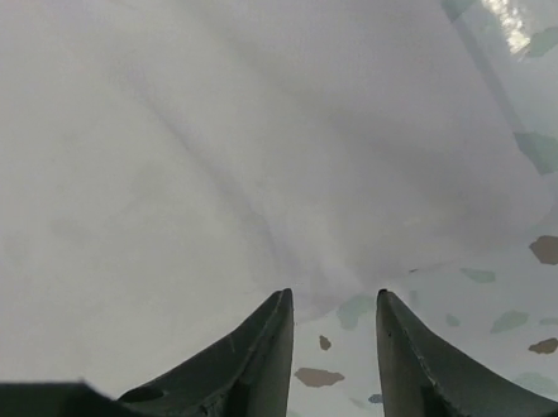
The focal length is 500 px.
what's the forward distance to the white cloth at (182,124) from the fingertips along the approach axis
Roughly 2.4 in.

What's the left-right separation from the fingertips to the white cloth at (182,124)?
Left: 2.1 in.

